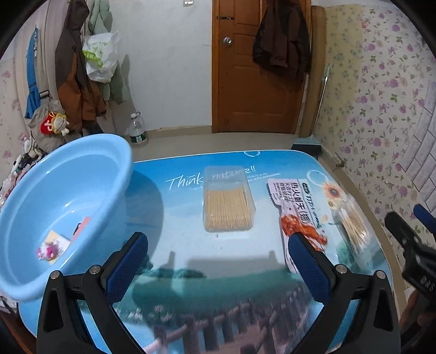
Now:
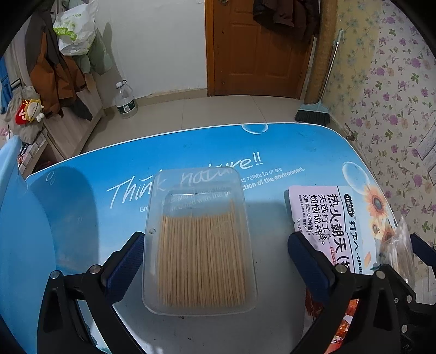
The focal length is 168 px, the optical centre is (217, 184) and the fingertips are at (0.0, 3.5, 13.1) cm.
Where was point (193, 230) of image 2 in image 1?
[222, 195]
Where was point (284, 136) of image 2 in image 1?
[270, 157]
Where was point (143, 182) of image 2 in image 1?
[190, 177]
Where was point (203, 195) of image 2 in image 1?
[225, 183]
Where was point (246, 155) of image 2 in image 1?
[246, 167]
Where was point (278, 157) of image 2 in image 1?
[265, 168]
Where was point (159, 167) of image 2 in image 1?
[198, 171]
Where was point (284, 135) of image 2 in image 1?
[270, 156]
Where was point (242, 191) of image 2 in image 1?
[246, 181]
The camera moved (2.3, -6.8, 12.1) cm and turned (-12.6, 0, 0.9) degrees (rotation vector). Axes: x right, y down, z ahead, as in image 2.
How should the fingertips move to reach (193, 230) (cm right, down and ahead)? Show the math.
In image 1: (222, 195)
Lens distortion: small
Without the rotation = (222, 195) rotated by (12.6, 0, -0.9) degrees = (222, 158)
Disparity in y = 158 - 230 = -72 px
Pixels from centre = 158 - 184 = -26 px
Depth = (focal length × move down - pixels from centre × move ahead) / disparity = (168 × (-6.8) - (-26) × 12.1) / (-72) = (-1142.4 - (-314.6)) / (-72) = -827.8 / (-72) = 11.5 cm
Right of the camera = (x - centre x) × depth / focal length = (193 - 217) × 11.5 / 168 = -1.6 cm
Down from the camera = (y - centre y) × depth / focal length = (230 - 184) × 11.5 / 168 = 3.1 cm
Offset = (right, down, depth) - fingertips = (-1.6, 3.1, 11.5) - (0.0, 3.5, 13.1) = (-1.6, -0.4, -1.6) cm
If I closed now, would that point be between the fingertips? yes
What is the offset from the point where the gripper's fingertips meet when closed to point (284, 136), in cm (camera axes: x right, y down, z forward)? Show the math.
In image 1: (270, 157)
Lens distortion: too large to triangulate
Depth ≈ 18.6 cm
Right of the camera ≈ 8.1 cm
Down from the camera ≈ -5.8 cm
Offset = (right, down, depth) - fingertips = (8.1, -5.8, 18.6) - (0.0, 3.5, 13.1) = (8.1, -9.3, 5.5) cm
If I closed now, would that point be between the fingertips? no
